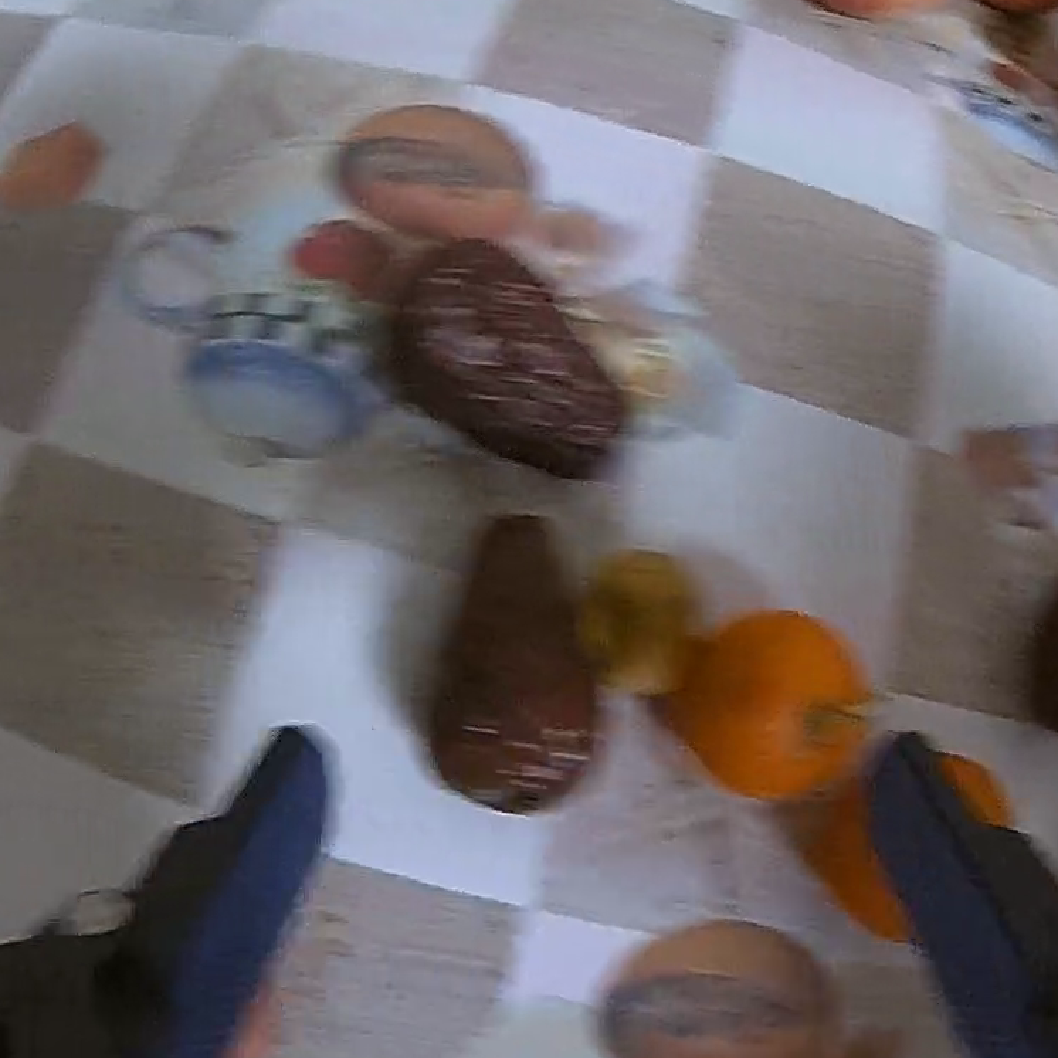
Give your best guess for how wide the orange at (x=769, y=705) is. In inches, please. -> 1.3 inches
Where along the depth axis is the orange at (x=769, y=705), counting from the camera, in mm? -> 147 millimeters
